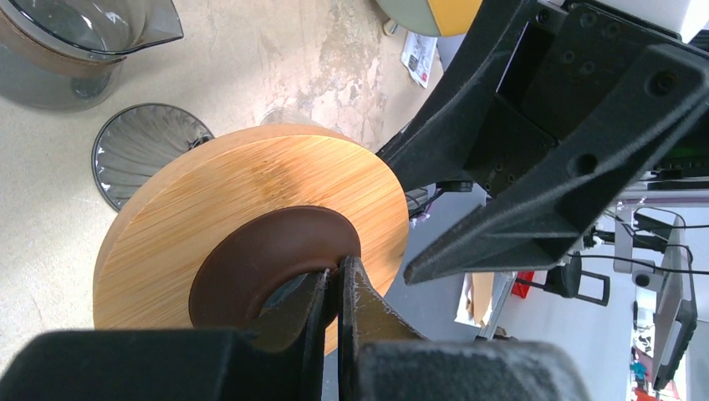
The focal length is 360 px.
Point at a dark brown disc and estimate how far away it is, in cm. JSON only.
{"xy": [293, 242], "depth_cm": 12.1}
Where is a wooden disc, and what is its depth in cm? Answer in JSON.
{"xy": [267, 169], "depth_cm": 10.9}
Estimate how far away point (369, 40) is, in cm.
53.2
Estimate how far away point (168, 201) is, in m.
0.098
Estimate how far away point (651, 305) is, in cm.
259.4
